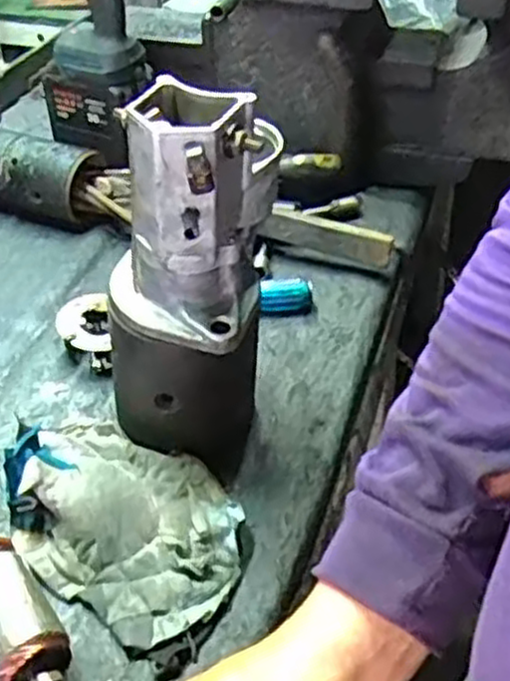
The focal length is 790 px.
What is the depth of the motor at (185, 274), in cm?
56.5
